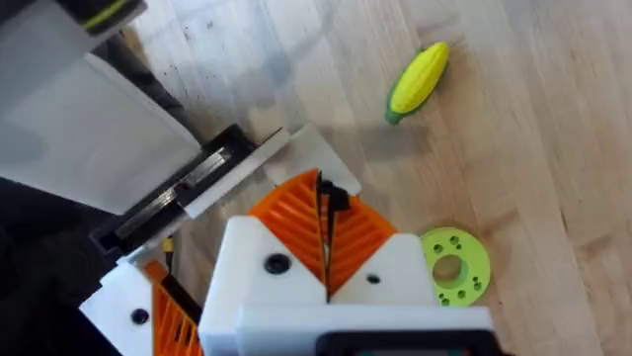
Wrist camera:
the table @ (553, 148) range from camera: 39 cm
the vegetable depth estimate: 35 cm
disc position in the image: (454, 266)
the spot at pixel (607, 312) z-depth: 41 cm
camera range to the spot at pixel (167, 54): 37 cm
